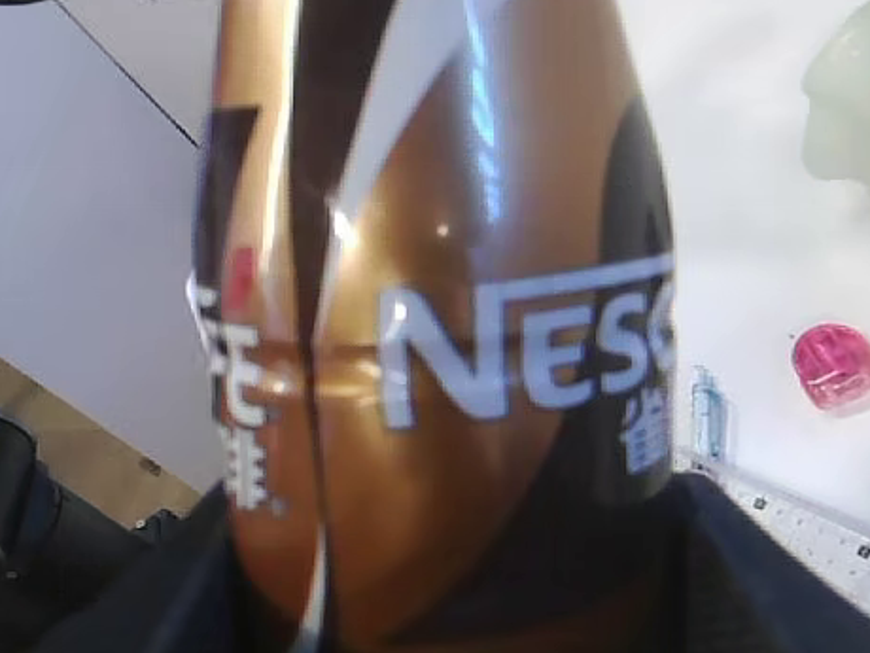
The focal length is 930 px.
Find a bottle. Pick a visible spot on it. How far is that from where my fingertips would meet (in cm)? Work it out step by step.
Where the fingertips would meet: pixel (457, 497), depth ≈ 12.1 cm
Bottle: pixel (435, 245), depth ≈ 8.4 cm
Ahead = object depth - fingertip depth = 8.4 - 12.1 = -3.7 cm
Right of the fingertips ≈ -0.2 cm
Down from the fingertips ≈ -3.1 cm
Total distance = √(ahead² + right² + down²) = √((-3.7)² + (-0.2)² + (-3.1)²) = 4.8 cm
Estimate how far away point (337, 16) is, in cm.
8.3
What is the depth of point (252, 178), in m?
0.088
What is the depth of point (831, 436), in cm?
45.2
